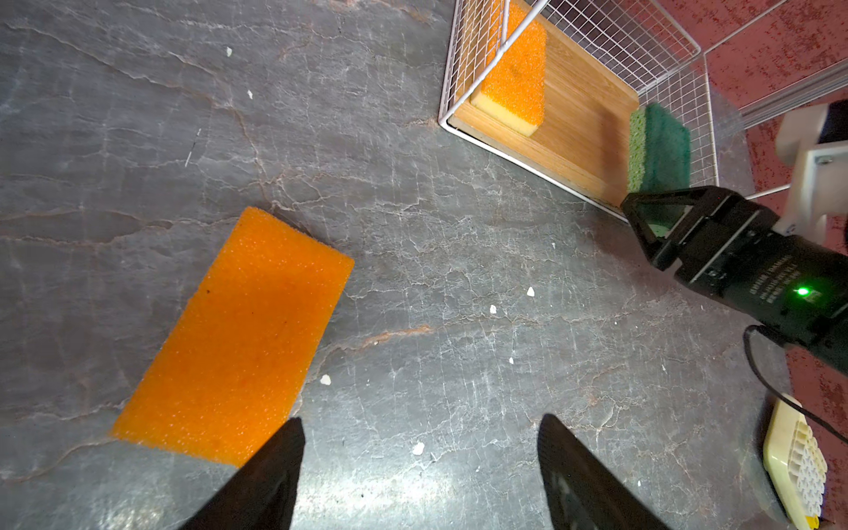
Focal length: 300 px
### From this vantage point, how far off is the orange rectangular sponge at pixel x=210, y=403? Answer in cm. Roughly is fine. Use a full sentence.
The depth at the orange rectangular sponge at pixel x=210, y=403 is 15cm.

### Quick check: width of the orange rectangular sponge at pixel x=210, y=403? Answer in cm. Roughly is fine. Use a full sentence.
The width of the orange rectangular sponge at pixel x=210, y=403 is 7cm.

